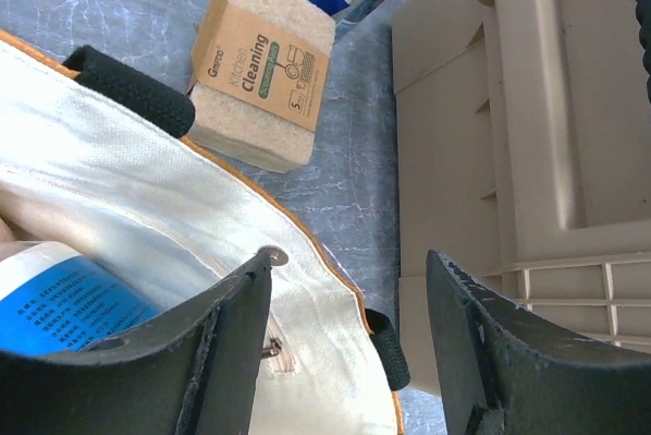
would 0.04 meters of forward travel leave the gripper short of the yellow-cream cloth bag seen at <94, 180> No
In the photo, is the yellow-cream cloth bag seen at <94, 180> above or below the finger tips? Above
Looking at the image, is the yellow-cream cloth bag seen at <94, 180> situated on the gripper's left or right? left
